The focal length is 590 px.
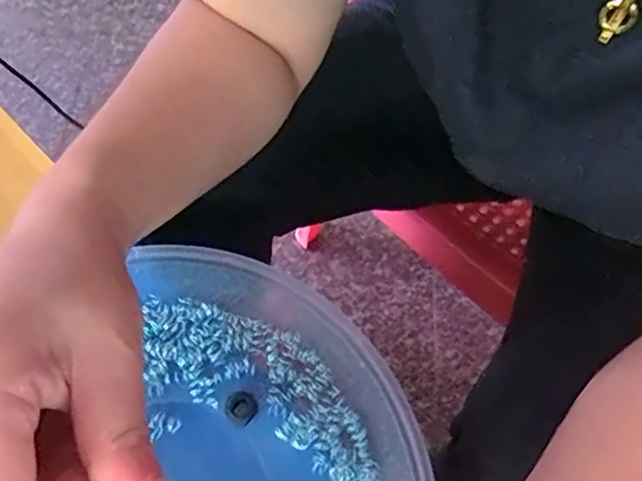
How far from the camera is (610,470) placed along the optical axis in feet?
0.735

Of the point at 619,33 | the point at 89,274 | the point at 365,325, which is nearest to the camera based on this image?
the point at 89,274

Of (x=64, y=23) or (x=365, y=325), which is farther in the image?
(x=64, y=23)

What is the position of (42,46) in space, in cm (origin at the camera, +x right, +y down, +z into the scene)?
(-55.6, -38.7, 113.3)

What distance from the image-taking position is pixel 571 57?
0.846 ft

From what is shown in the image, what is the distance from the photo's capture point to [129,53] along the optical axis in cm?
112.3

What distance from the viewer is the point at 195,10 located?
332 millimetres

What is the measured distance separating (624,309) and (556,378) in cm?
5.2

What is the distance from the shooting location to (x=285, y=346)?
0.940 ft

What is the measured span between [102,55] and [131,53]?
0.057 m

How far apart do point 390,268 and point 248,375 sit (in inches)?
23.73

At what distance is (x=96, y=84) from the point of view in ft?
3.425

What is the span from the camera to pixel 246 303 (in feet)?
0.961

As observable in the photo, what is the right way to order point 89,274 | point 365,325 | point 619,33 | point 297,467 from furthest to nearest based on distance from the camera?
point 365,325 > point 297,467 > point 619,33 > point 89,274

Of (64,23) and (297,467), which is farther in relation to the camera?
(64,23)

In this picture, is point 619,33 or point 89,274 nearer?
point 89,274

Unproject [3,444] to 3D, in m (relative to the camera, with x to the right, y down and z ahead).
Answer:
(-0.073, 0.047, 0.131)

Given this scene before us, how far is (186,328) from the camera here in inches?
11.47

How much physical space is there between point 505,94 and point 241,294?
0.531 ft

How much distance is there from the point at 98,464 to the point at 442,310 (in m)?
0.731

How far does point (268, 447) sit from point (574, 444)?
13.0 centimetres

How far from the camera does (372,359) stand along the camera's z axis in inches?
10.03

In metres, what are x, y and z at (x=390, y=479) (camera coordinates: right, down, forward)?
(0.031, 0.107, 0.264)
